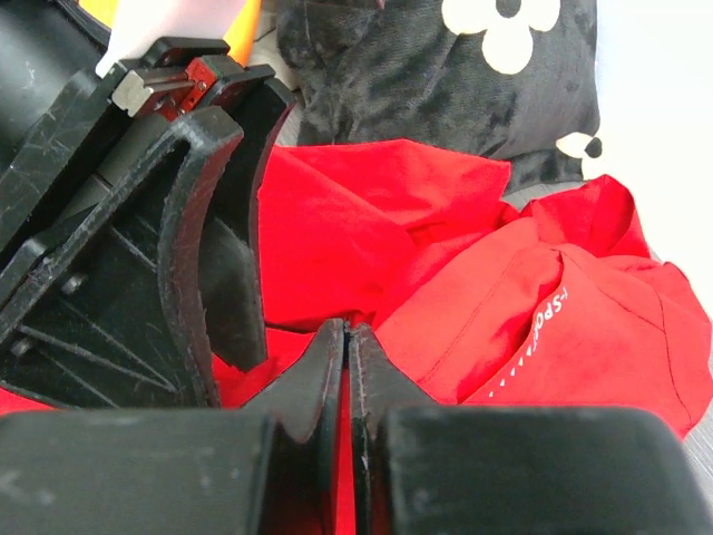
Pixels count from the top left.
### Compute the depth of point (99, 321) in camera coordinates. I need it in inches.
5.4 in

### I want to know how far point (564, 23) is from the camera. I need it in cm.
41.3 cm

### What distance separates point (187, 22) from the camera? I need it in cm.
11.8 cm

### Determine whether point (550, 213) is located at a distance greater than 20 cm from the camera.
yes

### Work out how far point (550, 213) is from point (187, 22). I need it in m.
0.375 m

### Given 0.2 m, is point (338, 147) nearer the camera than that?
no

